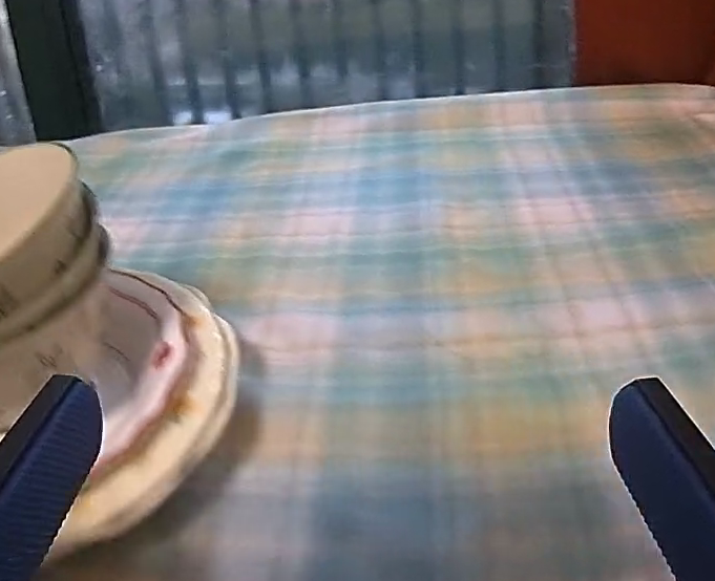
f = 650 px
Question: So how far away from us is the point at [529, 19] in this picture? (Unit: cm) Use a full sentence.
Answer: Relative to the camera, the point at [529, 19] sits at a depth of 75.0 cm.

Question: depth of the point at [432, 302]
(Unit: cm) Use a full sentence.
Answer: From where the picture was taken, the point at [432, 302] is about 38.0 cm away.

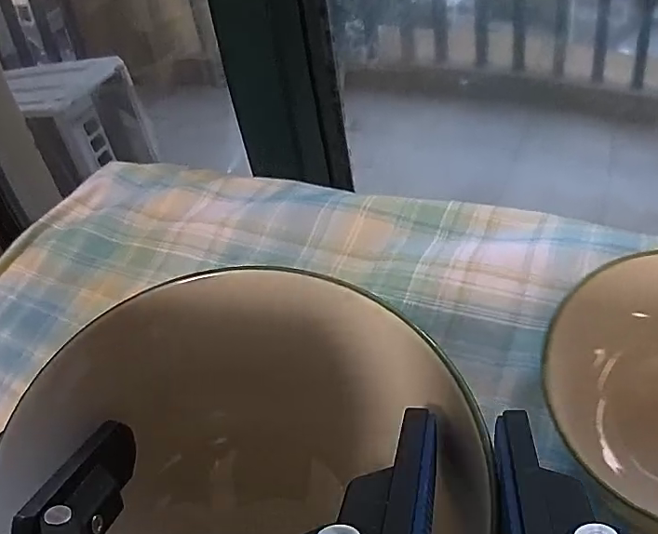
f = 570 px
Question: So how far away from us is the point at [640, 143] in this picture? (Unit: cm) Use a full sentence.
Answer: Relative to the camera, the point at [640, 143] sits at a depth of 45.0 cm.

Question: depth of the point at [358, 417]
(Unit: cm) Use a full sentence.
Answer: From where the picture was taken, the point at [358, 417] is about 14.2 cm away.

